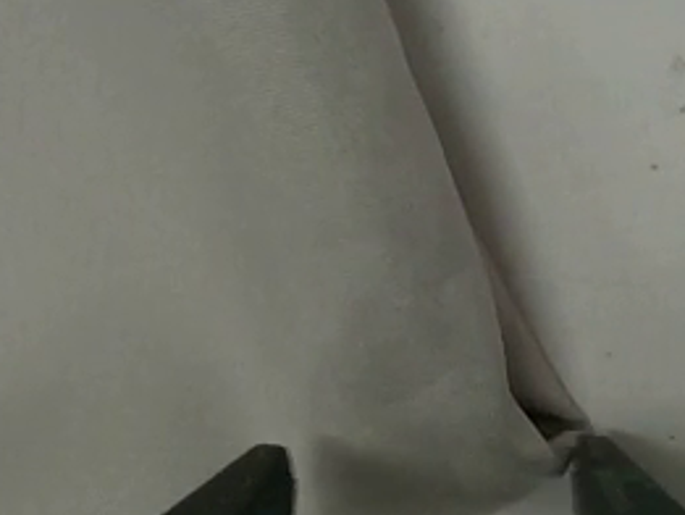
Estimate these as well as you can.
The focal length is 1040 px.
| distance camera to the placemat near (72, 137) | 9.0 in |
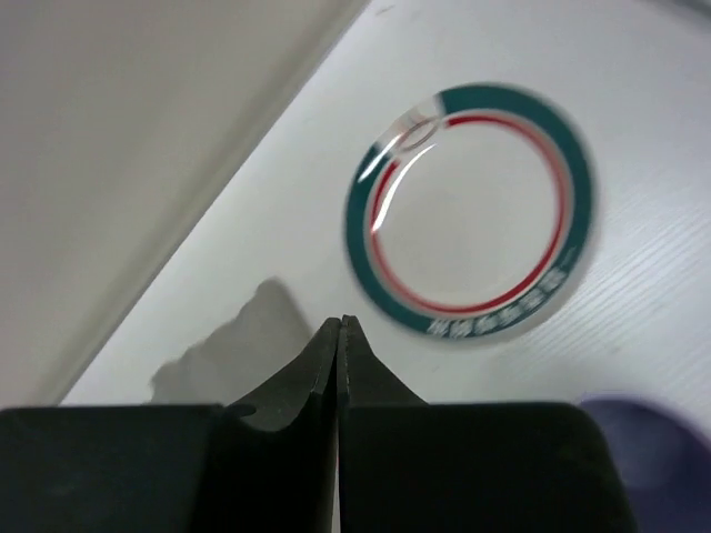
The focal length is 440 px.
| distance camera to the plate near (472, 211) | 13.5 in |
